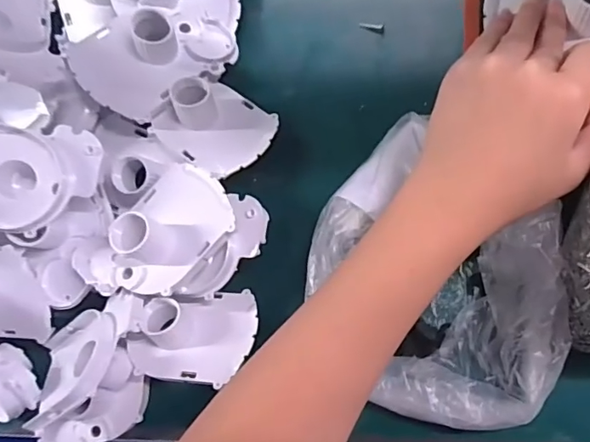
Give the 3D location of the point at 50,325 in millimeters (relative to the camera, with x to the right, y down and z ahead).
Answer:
(-157, 72, 362)

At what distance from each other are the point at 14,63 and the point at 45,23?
0.169ft

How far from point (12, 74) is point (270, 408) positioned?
0.823 ft

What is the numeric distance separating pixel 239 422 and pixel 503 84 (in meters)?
0.199

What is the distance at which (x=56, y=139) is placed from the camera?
13.72 inches

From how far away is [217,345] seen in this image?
0.342m

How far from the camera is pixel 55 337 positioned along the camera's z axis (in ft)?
1.223

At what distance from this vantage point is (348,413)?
254 mm

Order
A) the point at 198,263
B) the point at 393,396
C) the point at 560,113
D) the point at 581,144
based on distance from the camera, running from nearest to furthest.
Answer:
the point at 560,113
the point at 581,144
the point at 393,396
the point at 198,263

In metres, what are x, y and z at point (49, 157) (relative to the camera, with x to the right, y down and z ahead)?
(-0.145, -0.035, 0.348)

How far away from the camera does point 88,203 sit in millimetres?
371

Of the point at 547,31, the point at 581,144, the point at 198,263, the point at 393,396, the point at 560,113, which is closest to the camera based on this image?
the point at 560,113

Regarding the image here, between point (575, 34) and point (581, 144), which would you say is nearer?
point (581, 144)

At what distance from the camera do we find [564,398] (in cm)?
28.0

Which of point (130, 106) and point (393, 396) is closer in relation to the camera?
point (393, 396)

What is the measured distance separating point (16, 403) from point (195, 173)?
0.640 feet

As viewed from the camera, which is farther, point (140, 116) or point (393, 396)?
point (140, 116)

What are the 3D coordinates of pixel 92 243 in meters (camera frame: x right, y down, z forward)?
(-0.129, 0.018, 0.361)

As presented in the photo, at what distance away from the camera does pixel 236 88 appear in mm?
398

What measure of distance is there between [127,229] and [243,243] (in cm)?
6.8

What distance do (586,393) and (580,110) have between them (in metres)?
0.183

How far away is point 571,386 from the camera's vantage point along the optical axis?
0.280m

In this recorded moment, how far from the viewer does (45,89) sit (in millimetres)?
363
